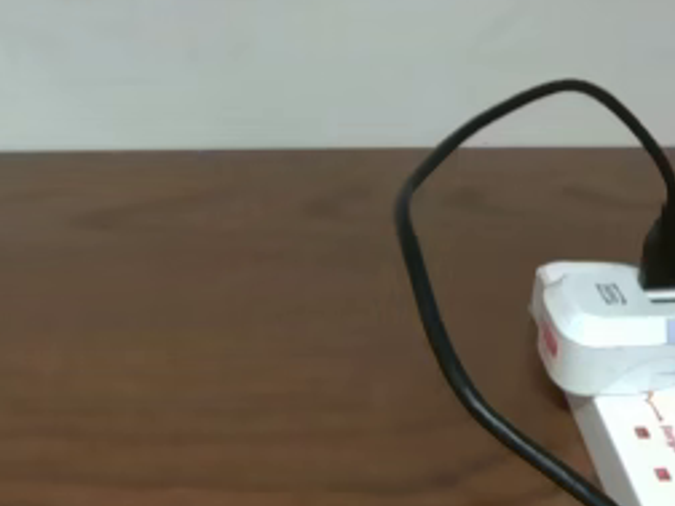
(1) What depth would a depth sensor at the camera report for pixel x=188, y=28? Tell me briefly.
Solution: The depth is 23.0 inches.
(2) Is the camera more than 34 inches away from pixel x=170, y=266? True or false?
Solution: false
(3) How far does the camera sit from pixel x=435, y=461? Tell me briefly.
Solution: Maybe 13.5 inches.
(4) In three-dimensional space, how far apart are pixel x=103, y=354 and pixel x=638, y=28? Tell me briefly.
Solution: My estimate is 16.2 inches.
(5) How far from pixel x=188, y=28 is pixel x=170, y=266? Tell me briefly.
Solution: Approximately 7.3 inches.
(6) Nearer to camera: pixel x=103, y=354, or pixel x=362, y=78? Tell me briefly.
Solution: That would be pixel x=103, y=354.
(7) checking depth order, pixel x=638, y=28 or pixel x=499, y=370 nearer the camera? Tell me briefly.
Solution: Pixel x=499, y=370, I think.
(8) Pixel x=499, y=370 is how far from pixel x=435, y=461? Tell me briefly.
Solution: It's about 2.7 inches.
